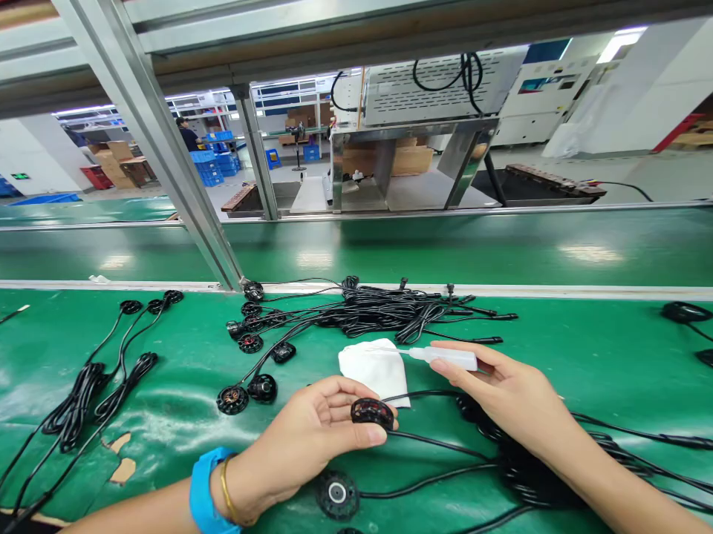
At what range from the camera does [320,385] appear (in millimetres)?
242

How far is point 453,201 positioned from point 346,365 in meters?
0.767

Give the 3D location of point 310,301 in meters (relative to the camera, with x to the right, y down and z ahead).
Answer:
(-0.093, 0.092, 0.453)

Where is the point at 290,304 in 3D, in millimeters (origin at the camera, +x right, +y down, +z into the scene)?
(-132, 99, 444)

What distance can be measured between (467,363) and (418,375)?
3.49 inches

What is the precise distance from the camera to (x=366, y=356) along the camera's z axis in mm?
352

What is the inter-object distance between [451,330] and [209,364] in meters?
0.395

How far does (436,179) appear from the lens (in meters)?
1.236

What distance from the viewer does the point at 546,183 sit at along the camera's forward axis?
3.823ft

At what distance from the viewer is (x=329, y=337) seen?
1.322 feet

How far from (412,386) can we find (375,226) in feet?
2.245

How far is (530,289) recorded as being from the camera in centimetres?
55.4

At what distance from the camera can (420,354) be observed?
0.313 m

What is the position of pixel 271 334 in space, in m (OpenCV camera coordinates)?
(-0.147, 0.157, 0.380)

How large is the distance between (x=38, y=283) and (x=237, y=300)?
616 mm

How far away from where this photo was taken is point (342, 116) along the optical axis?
88.6 cm

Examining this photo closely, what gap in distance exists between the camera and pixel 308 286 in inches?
19.02
